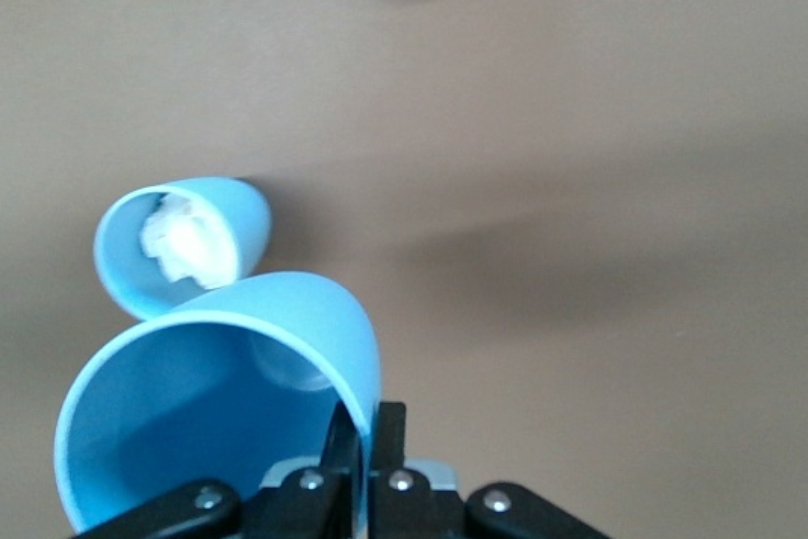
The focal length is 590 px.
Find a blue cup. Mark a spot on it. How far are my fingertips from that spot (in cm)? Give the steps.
Where the fingertips would meet: pixel (373, 438), depth ~ 16.4 cm
Blue cup: pixel (215, 215), depth ~ 31.1 cm
Ahead = object depth - fingertip depth = 31.1 - 16.4 = 14.7 cm
Right of the fingertips ~ -9.4 cm
Down from the fingertips ~ -6.5 cm
Distance = sqrt(ahead**2 + right**2 + down**2) = sqrt(14.7**2 + (-9.4)**2 + (-6.5)**2) = 18.6 cm
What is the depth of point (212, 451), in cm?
20.1
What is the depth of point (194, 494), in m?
0.11
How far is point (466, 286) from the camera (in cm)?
42.0
